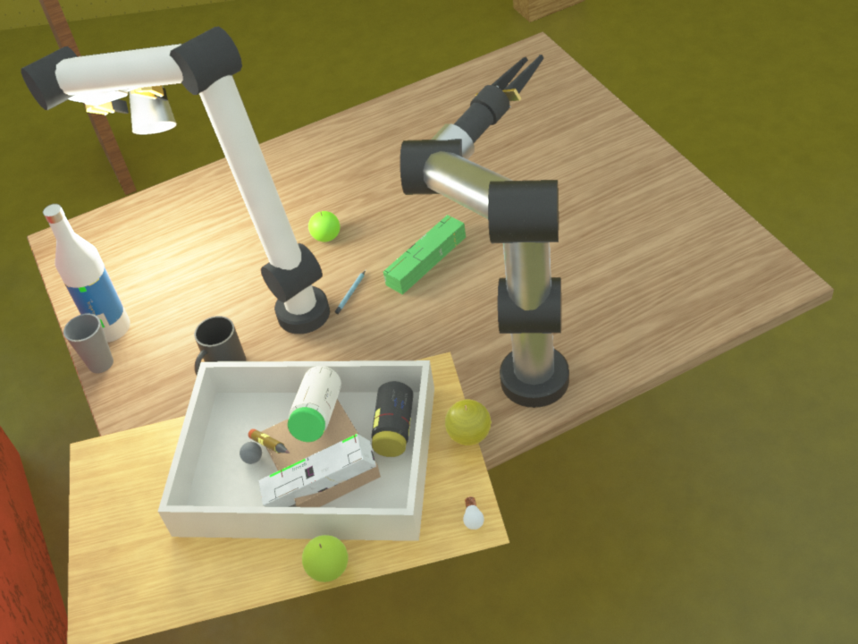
Comparing the mug near x=214, y=336 with the spot at pixel x=190, y=46, the nearer to the camera is the spot at pixel x=190, y=46.
Seen from the camera, the jar near x=391, y=419 lies at a depth of 175 centimetres.
In this photo, of the spot at pixel x=238, y=174 and the spot at pixel x=264, y=295, the one closer to the camera is the spot at pixel x=238, y=174.
